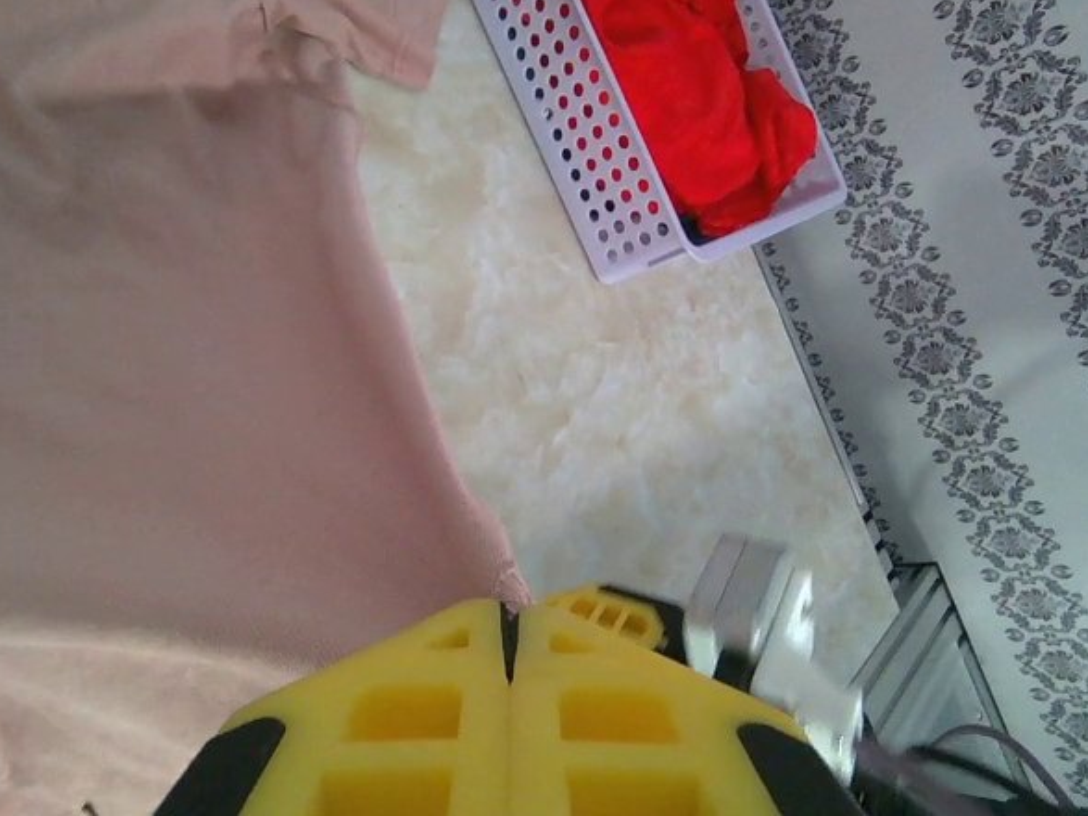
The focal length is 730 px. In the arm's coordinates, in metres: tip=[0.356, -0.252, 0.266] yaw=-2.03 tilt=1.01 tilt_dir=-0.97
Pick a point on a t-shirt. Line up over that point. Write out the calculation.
T-shirt: pixel (147, 297)
Spot straight below the gripper: (105, 649)
Gap right in the picture ≈ -0.011 m, ignoring height (the point only appears right of the landing spot because of the viewpoint)
Gap up in the picture ≈ 0.147 m
Picture right, in the arm's axes = (cos(yaw), sin(yaw)) = (cos(-2.03), sin(-2.03)) = (-0.443, -0.896)
Picture up, in the arm's axes = (-sin(yaw), cos(yaw)) = (0.896, -0.443)
Move = gap right × picture right + gap up × picture up = -0.011 × (-0.443, -0.896) + 0.147 × (0.896, -0.443) = (0.137, -0.055) m
Goal = tip + move = (0.356, -0.252) + (0.137, -0.055) = (0.493, -0.307) m
Distance to move = √(0.137² + (-0.055)²) = 0.148 m
Already lined up (within 0.02 m)? 0.148 ≥ 0.02, so no
